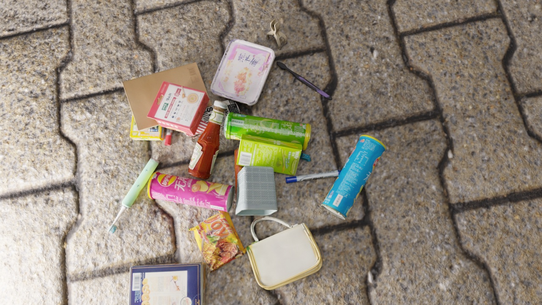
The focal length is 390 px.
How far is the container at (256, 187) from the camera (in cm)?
96.9
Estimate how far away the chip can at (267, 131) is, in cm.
100.8
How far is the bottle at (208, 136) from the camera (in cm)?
101.0
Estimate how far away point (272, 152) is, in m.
0.978
